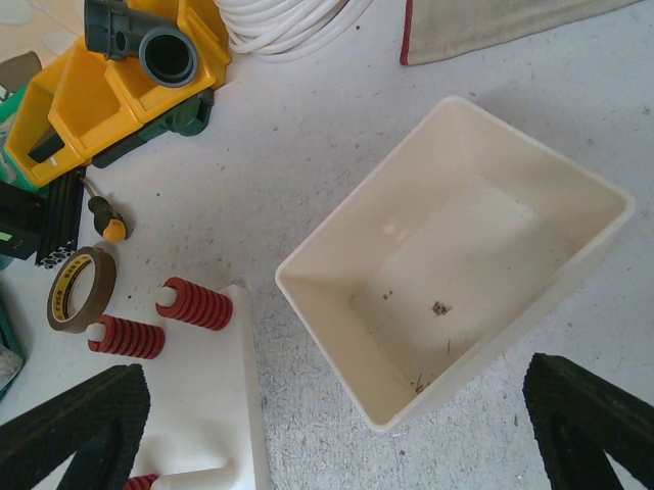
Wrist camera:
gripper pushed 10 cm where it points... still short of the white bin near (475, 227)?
yes
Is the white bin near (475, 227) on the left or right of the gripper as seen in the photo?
right
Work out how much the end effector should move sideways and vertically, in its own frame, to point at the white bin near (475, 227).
right by 9.3 cm / down by 3.2 cm
